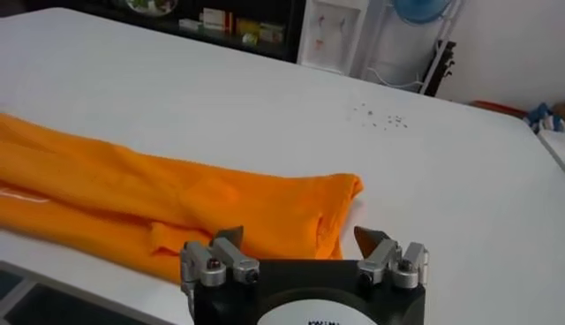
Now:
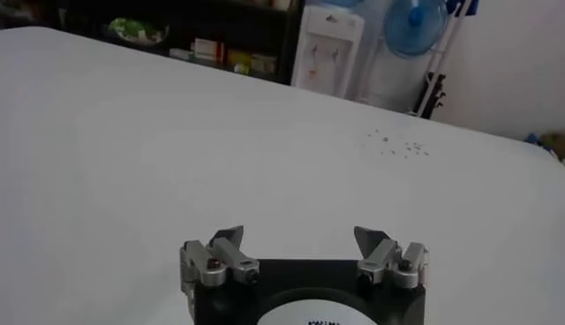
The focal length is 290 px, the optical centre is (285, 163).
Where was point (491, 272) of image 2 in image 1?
[433, 223]
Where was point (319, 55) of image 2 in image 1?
[325, 24]
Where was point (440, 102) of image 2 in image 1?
[449, 70]
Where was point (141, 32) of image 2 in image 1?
[151, 3]
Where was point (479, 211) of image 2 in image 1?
[440, 176]
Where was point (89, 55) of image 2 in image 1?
[104, 35]
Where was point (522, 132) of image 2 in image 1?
[531, 101]
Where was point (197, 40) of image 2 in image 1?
[205, 10]
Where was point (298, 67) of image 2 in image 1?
[305, 38]
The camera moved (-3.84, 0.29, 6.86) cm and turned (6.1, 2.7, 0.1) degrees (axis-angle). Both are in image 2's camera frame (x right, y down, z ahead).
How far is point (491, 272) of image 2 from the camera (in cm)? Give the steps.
Same point in image 1: (433, 223)
Lens distortion: small
With the camera's turn undone = (433, 223) rotated by (-6.1, -2.7, -0.1) degrees = (420, 254)
Parallax in x = 420 - 491 = -71 px
Pixels from centre = 420 - 285 = 135 px
Depth = (focal length * move right - pixels from centre * move ahead) / parallax = (290 * (-3.84) - 135 * 6.86) / (-71) = (-1113.6 - 926.1) / (-71) = -2039.7 / (-71) = 28.7 cm
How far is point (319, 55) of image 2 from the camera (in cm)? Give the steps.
Same point in image 1: (325, 24)
Lens distortion: small
With the camera's turn undone = (325, 24) rotated by (-6.1, -2.7, -0.1) degrees = (310, 61)
Parallax in x = 310 - 319 = -9 px, too small to triangulate
Depth by eye ≈ 145.9 cm
